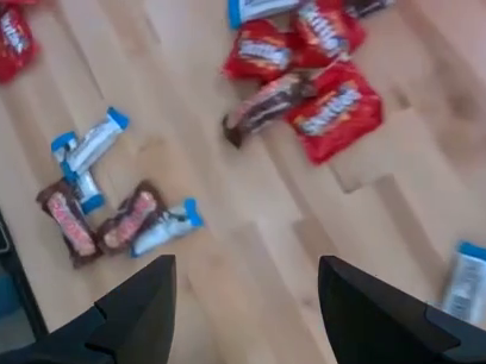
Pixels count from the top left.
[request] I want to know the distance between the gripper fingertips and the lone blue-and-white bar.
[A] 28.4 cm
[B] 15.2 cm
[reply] [A]
